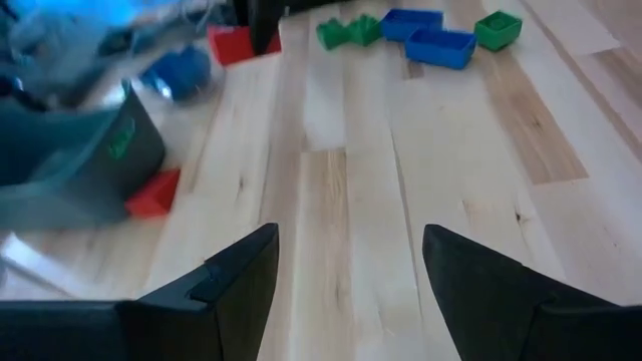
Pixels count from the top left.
> Who is nearer to the camera, point (519, 53) or point (58, 59)?
A. point (519, 53) B. point (58, 59)
A.
> Point (241, 92) — depth?
A. 116.6 cm B. 82.3 cm C. 58.1 cm D. 41.0 cm
D.
> Estimate how far from the lens point (611, 211) is.
A. 15.1 cm B. 21.2 cm
B.
> Guess how far point (561, 103) is from the lens.
A. 27.6 cm B. 56.4 cm
A.
> Depth to point (110, 92), please.
A. 94.7 cm B. 49.9 cm
B.
> If you stretched a string from point (58, 59) straight to point (241, 92), how long would it be?
A. 31.6 cm B. 20.3 cm
A.
> Guess how far point (403, 259) is from the lens.
A. 107.5 cm B. 22.7 cm C. 49.4 cm D. 10.4 cm
B.
